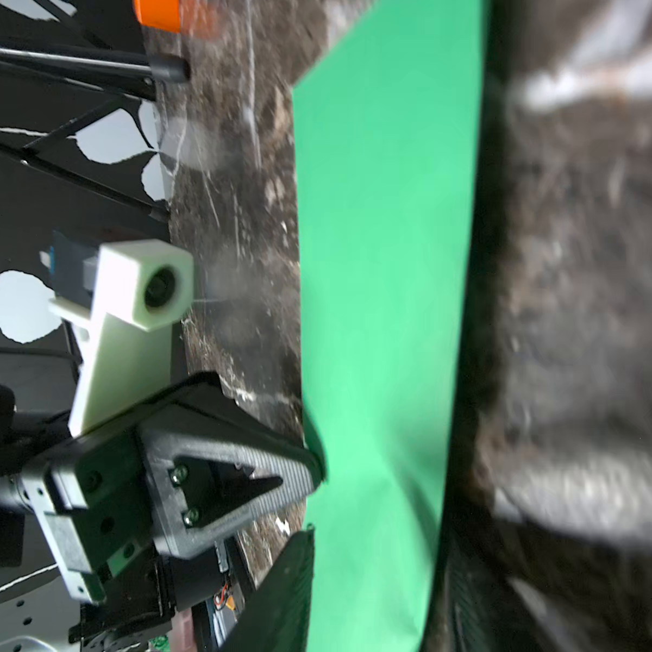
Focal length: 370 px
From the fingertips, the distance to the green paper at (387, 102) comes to 0.10 metres.
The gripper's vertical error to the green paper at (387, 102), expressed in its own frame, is 0.10 metres up.
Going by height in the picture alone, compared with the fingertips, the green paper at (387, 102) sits higher.
